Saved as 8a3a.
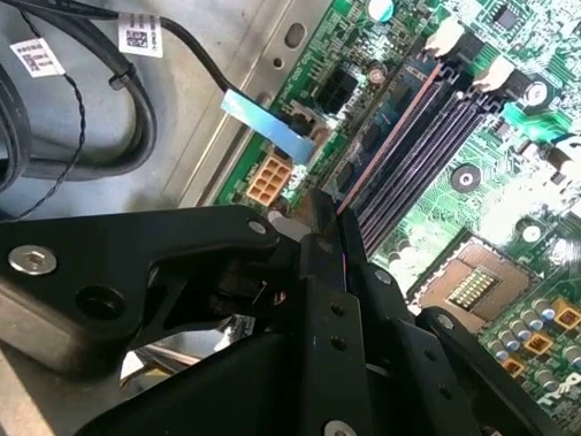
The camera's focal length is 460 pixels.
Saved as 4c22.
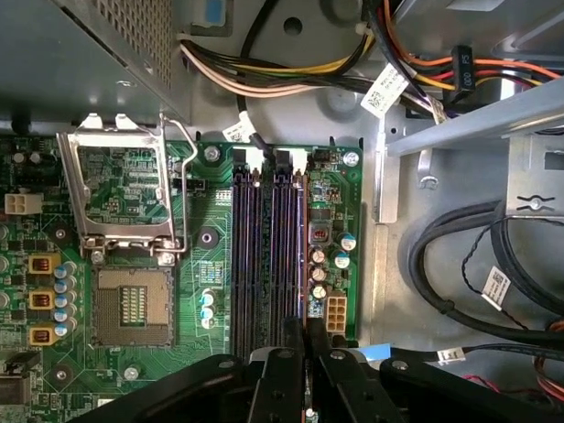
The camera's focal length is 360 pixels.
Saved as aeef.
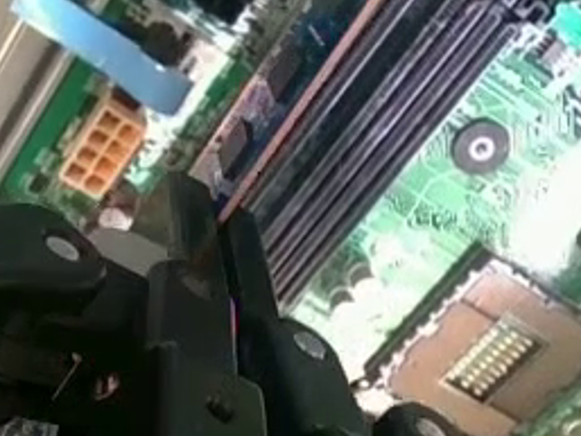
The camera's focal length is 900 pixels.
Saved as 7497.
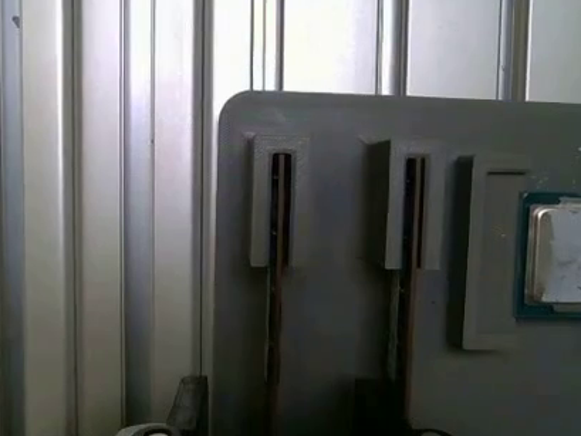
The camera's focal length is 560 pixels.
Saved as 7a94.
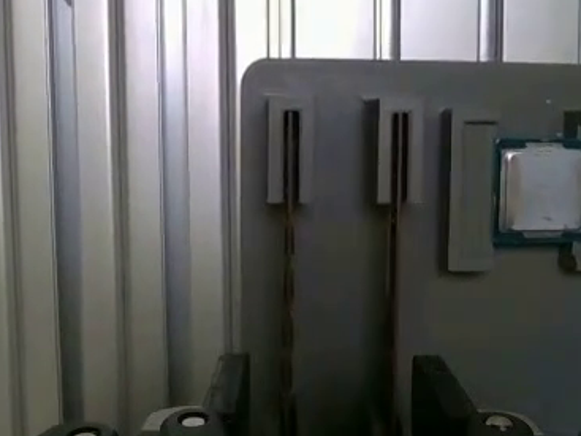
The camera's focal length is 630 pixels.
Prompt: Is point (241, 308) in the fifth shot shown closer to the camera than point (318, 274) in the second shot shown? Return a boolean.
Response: false

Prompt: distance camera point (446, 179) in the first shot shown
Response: 0.180 m

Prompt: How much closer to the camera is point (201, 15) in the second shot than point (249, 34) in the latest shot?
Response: 0.034 m

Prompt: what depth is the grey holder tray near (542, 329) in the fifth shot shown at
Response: 0.237 m

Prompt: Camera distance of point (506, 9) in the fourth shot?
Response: 0.182 m

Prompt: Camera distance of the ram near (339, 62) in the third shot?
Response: 0.172 m

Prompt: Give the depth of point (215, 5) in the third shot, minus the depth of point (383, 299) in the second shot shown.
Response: -0.042 m

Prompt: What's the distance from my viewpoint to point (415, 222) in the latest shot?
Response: 0.227 m

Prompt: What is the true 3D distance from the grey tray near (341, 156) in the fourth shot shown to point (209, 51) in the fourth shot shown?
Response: 0.052 m

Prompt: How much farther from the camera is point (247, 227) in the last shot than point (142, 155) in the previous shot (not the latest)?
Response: 0.054 m

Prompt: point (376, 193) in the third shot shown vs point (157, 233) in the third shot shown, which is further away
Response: point (376, 193) in the third shot shown

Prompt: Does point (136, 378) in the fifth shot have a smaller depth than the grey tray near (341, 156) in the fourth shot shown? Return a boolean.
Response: false

